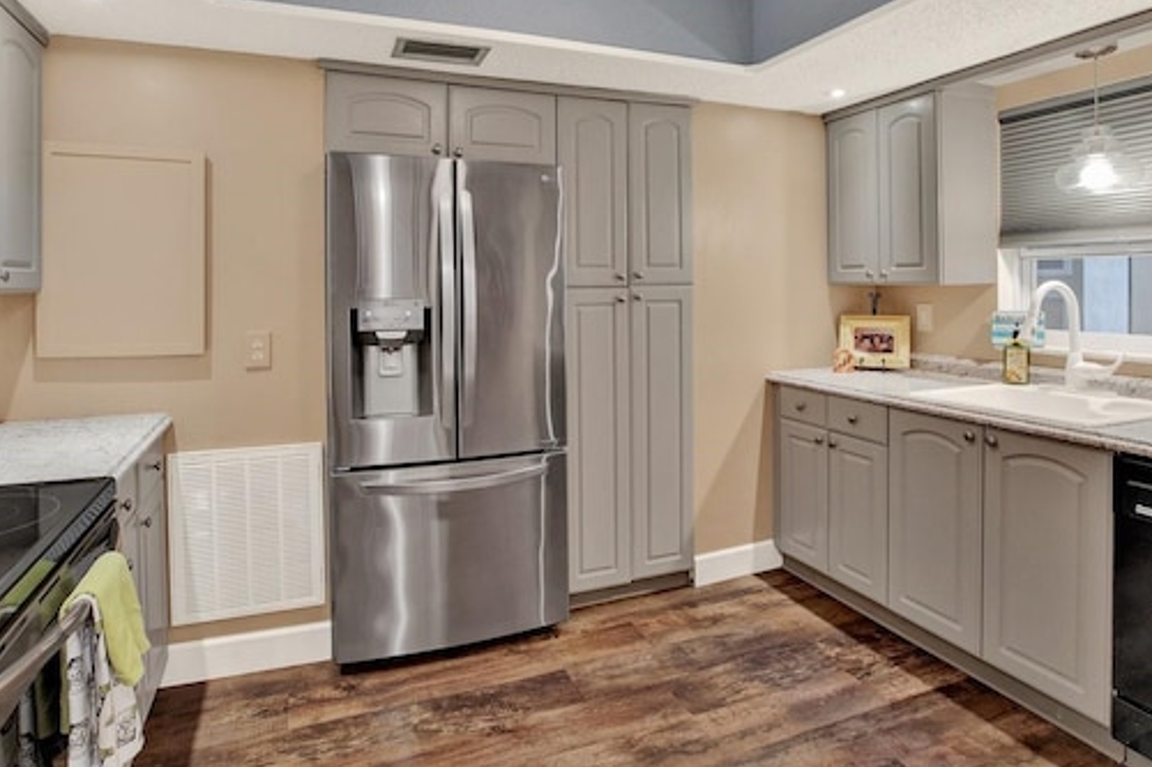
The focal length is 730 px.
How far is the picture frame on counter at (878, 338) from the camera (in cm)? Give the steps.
Endpoints: (837, 342), (911, 342)
Physical size ≈ 35.3 cm
Size in the image = 911 - 837 = 74 px
Depth = focal length × physical size / size in the image = 730 × 35.3 / 74 = 348.2 cm
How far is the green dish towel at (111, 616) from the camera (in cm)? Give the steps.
Endpoints: (74, 588), (145, 674)
Physical size ≈ 21.1 cm
Size in the image = √((145 - 74)² + (674 - 588)²) = 112 px
Depth = focal length × physical size / size in the image = 730 × 21.1 / 112 = 137.5 cm
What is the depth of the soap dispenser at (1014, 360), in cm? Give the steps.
Endpoints: (1018, 328), (1017, 385)
Physical size ≈ 22.8 cm
Size in the image = √((1018 - 1017)² + (385 - 328)²) = 57 px
Depth = focal length × physical size / size in the image = 730 × 22.8 / 57 = 292.0 cm
